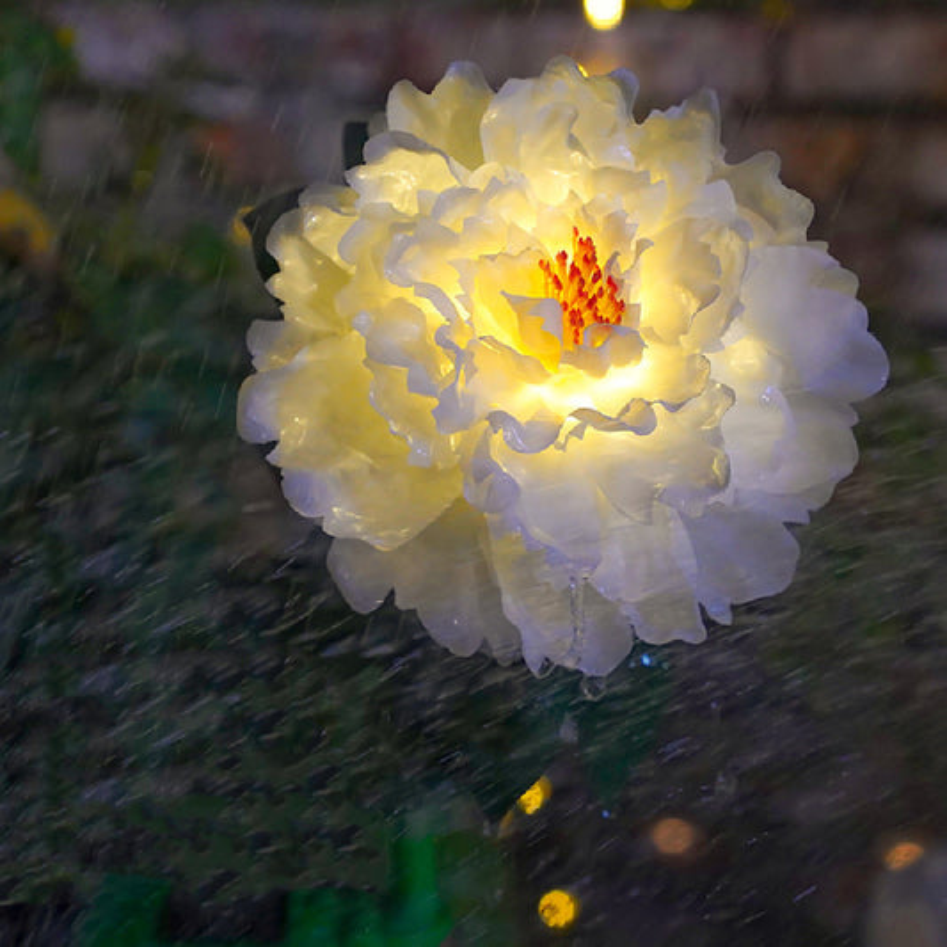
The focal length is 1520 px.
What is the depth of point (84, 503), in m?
0.310
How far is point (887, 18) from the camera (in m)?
0.392
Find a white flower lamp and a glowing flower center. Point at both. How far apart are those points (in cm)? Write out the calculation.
White flower lamp: pixel (555, 368), depth: about 29.6 cm
Glowing flower center: pixel (581, 288), depth: about 30.3 cm
Gap in the image plane: about 1.7 cm
Depth gap = 30.3 - 29.6 = 0.7 cm
Straight-line distance = sqrt(gap in the image plane^2 + depth gap^2) = sqrt(1.7^2 + 0.7^2) = 1.8 cm
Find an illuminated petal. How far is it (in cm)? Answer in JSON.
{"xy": [434, 583], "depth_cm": 29.6}
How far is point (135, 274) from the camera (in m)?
0.321
